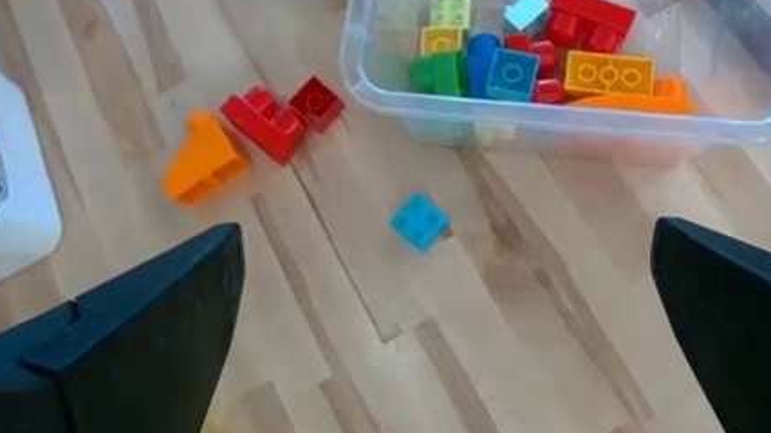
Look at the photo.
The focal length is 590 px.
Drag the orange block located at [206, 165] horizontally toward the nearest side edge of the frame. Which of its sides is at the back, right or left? right
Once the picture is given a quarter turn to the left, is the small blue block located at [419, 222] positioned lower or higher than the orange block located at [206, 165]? higher
